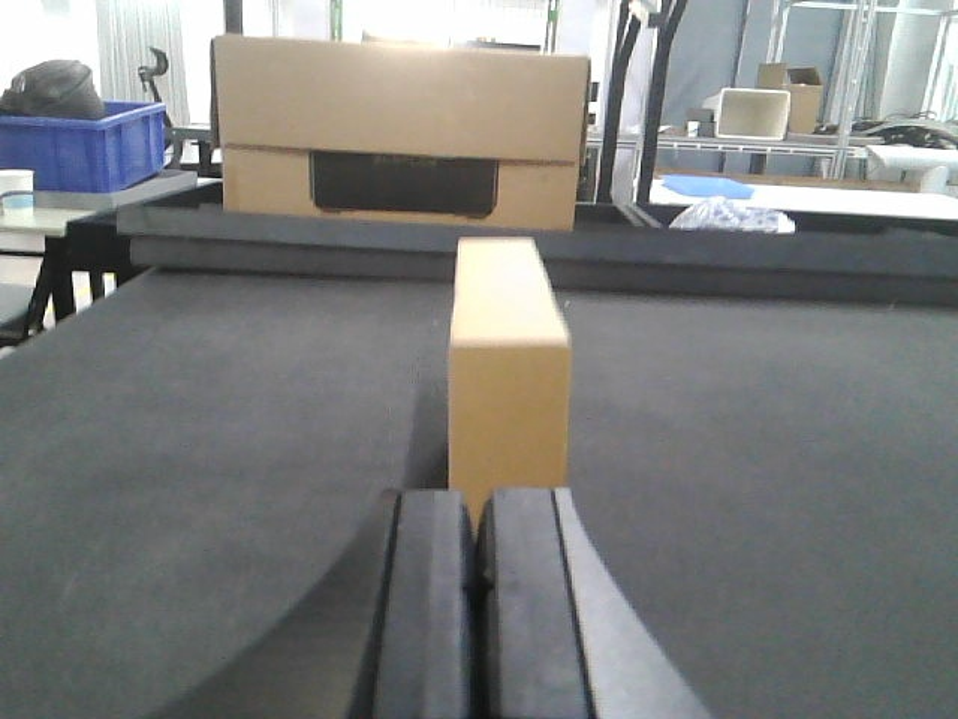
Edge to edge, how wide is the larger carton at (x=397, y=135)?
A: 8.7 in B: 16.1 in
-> A
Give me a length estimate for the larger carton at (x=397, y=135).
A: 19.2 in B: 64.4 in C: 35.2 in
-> A
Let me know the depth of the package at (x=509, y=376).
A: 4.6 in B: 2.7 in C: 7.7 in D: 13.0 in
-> D
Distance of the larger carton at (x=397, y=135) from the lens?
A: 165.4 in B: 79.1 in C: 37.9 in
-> C
